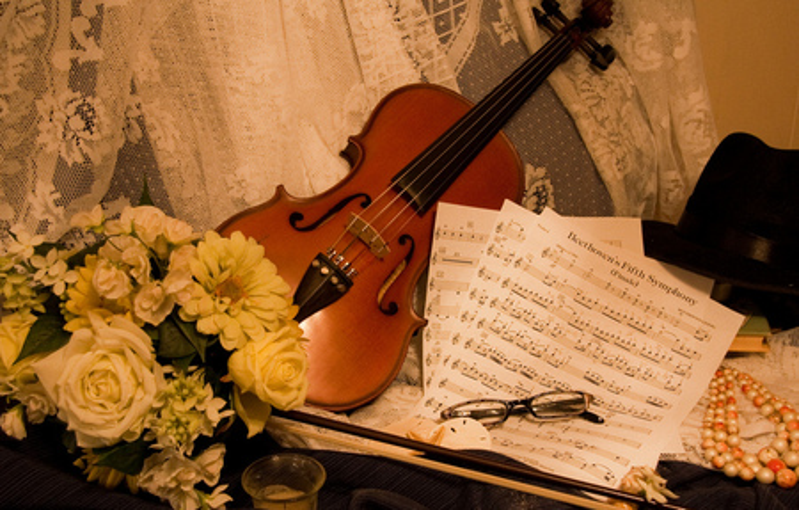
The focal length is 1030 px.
Do you think the eyeglasses or the violin string at <469, 134> is bigger in real life? Answer: the violin string
I'd like to know the width of the violin neck. Give it in cm. Answer: 3.6 centimeters
I need the length of the eyeglass lens at <480, 411>. Give it in cm. Answer: 5.9 centimeters
How long is the violin neck in actual size, in cm? Answer: 25.0 centimeters
Measure longest side of the violin body at <386, 279>. Give it in cm. Answer: 32.7 centimeters
